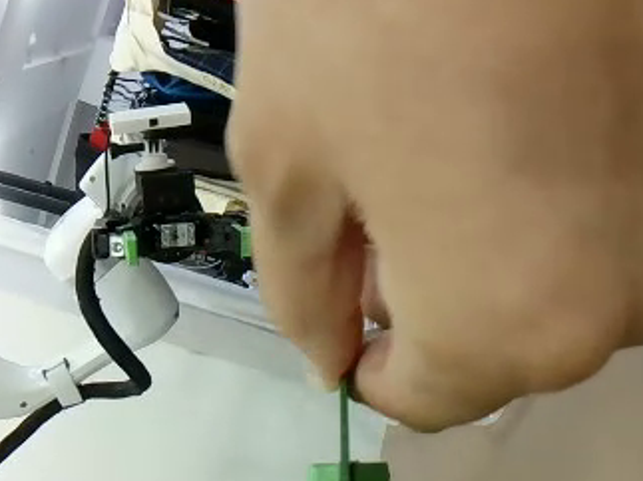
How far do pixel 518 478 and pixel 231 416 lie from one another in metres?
1.40

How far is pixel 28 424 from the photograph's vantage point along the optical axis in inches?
31.23

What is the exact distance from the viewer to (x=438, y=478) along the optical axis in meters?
0.68

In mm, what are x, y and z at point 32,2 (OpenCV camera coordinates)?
(-1803, -1519, 4107)

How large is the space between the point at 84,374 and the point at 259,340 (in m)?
1.21

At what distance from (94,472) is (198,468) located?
301 mm

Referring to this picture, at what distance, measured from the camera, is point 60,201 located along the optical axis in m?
2.02

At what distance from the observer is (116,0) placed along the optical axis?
609.2cm

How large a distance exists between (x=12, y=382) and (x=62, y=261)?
15.2cm

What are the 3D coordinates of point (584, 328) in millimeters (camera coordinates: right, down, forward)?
(43, 14, 112)

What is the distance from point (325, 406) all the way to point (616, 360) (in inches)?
57.25

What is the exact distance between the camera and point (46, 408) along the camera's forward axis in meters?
0.78

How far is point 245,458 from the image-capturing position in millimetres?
1881

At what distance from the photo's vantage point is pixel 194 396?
1830 mm

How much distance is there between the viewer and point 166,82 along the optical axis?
1.78 meters

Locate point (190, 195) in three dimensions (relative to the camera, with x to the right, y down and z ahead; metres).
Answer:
(-0.123, -0.043, 0.663)

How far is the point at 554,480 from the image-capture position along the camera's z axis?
49.2 centimetres
